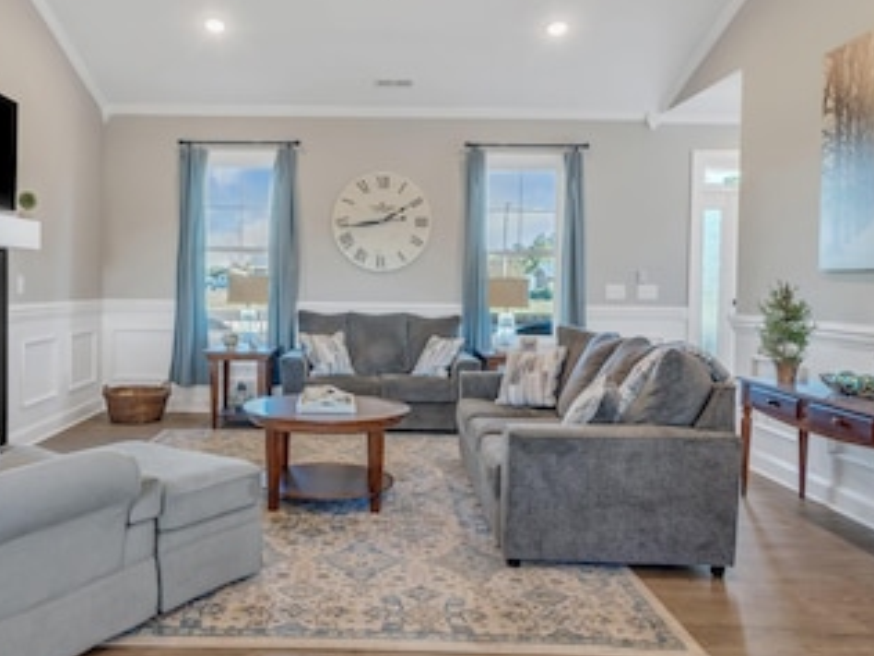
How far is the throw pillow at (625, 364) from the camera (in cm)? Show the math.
Opposite edges: (643, 336), (605, 381)
Real size ≈ 28.9 cm
Size in the image = √((643 − 605)² + (381 − 336)²) = 59 px
Focal length ≈ 740 px
Depth = focal length × real size / size in the image = 740 × 28.9 / 59 = 362.5 cm
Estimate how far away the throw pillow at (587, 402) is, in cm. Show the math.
Opposite edges: (563, 413), (616, 413)
Real size ≈ 23.7 cm
Size in the image = 616 − 563 = 53 px
Depth = focal length × real size / size in the image = 740 × 23.7 / 53 = 330.9 cm
